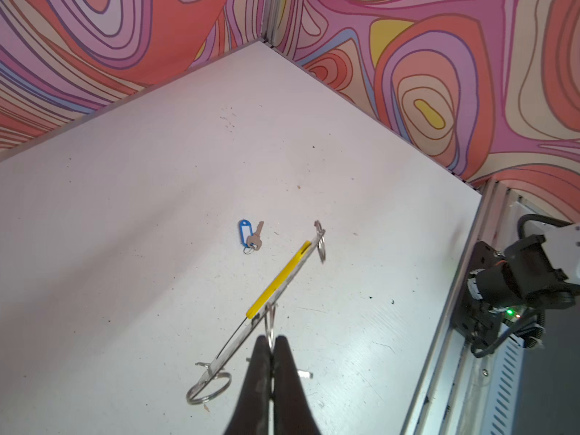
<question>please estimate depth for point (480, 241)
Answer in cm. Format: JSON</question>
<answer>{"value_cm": 52.4}</answer>
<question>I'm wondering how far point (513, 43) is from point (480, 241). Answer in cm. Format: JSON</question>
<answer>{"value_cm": 35.4}</answer>
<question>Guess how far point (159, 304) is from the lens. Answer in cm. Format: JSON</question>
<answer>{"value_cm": 33.2}</answer>
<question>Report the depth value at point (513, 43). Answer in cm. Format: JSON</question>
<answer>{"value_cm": 48.9}</answer>
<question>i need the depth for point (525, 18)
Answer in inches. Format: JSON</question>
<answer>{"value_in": 18.3}</answer>
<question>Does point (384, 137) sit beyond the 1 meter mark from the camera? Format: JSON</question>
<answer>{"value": false}</answer>
